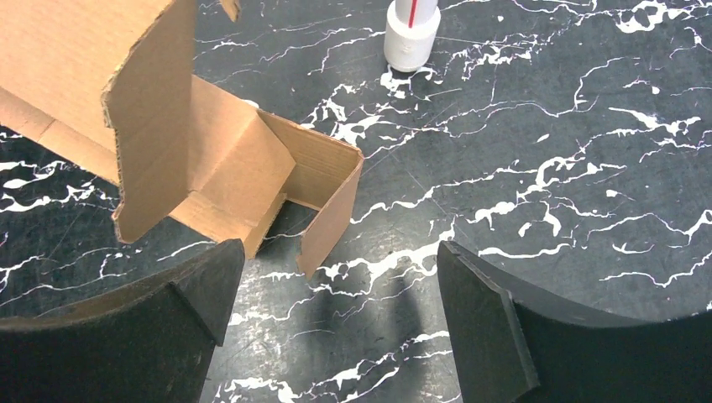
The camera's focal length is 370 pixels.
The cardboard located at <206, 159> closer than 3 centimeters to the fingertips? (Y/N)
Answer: N
